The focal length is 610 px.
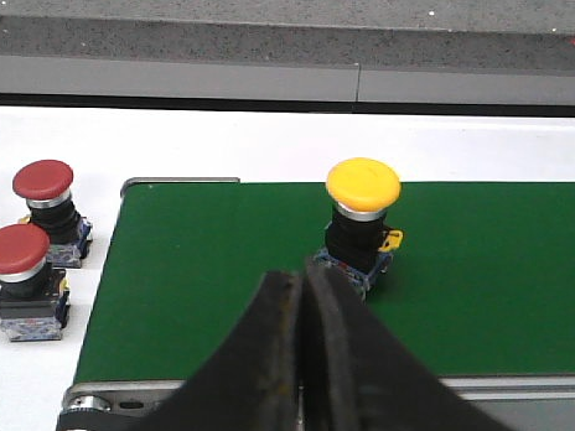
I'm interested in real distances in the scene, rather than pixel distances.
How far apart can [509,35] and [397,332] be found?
1.086ft

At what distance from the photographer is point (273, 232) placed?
38.3 cm

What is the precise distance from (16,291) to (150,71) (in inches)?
10.69

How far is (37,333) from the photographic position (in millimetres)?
397

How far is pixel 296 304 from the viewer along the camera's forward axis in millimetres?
104

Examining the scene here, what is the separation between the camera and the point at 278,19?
53.5 cm

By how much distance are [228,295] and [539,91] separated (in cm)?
40.2

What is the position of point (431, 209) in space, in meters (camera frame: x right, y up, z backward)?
(0.095, 0.004, -0.401)

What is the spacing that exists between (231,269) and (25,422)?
0.145 m

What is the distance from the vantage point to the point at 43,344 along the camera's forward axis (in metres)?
0.401

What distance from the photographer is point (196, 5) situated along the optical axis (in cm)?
55.2

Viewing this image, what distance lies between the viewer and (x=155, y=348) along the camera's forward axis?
1.054 ft

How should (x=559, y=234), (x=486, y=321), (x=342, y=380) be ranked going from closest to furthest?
(x=342, y=380)
(x=486, y=321)
(x=559, y=234)

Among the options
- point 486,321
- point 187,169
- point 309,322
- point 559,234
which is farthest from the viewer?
point 187,169

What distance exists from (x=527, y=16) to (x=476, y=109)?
9.9 centimetres

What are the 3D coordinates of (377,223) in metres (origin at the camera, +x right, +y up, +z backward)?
(0.047, -0.004, -0.320)

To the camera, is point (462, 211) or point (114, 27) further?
point (114, 27)

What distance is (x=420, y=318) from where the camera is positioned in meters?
0.337

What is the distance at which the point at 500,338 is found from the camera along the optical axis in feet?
1.083

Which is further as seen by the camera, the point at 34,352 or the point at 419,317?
the point at 34,352

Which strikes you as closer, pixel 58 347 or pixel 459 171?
pixel 58 347

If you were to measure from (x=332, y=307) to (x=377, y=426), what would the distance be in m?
0.034

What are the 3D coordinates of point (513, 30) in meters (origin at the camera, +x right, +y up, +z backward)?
(0.201, 0.165, -0.530)
